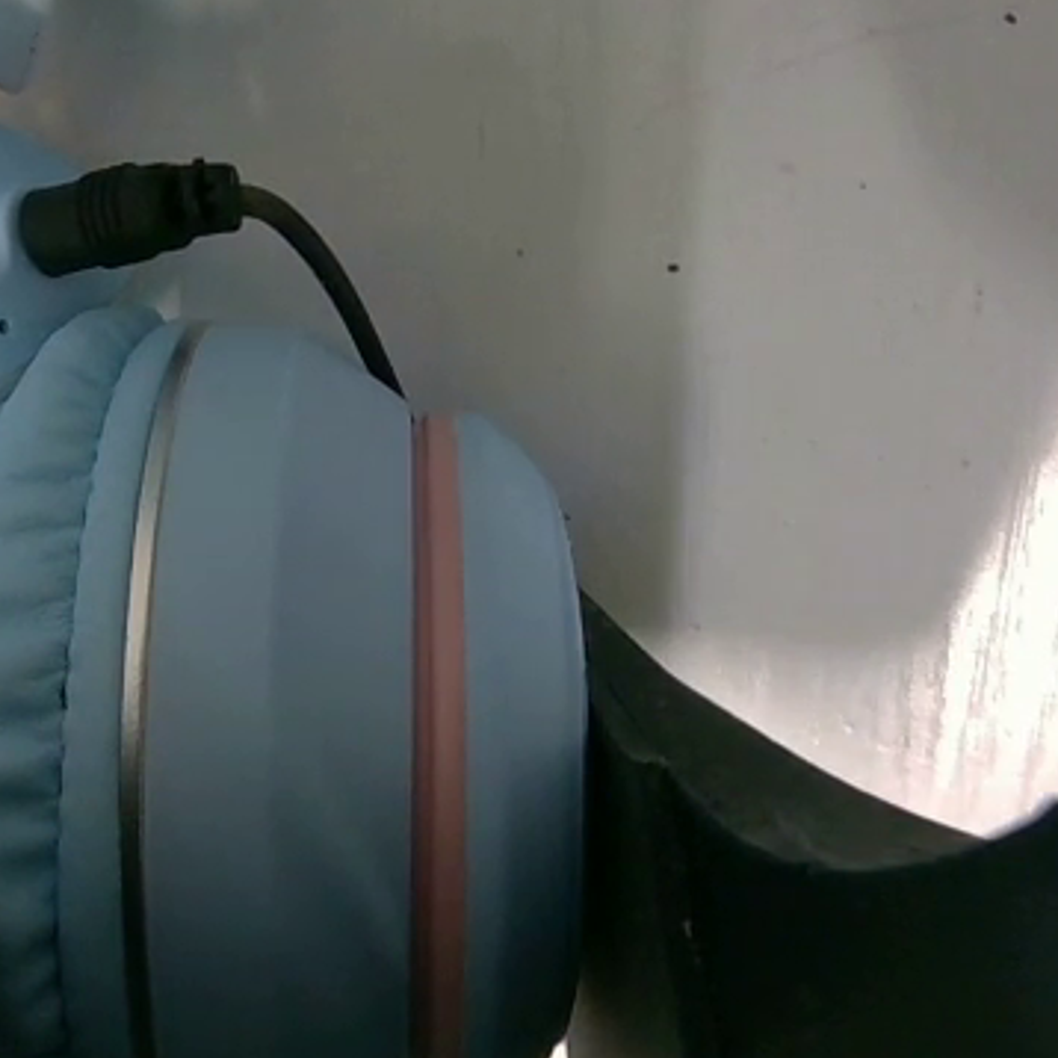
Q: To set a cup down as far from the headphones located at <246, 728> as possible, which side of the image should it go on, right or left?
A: right
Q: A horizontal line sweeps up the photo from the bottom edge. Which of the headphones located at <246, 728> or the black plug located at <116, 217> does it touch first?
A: the headphones
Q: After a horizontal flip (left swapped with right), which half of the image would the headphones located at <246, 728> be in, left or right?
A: right
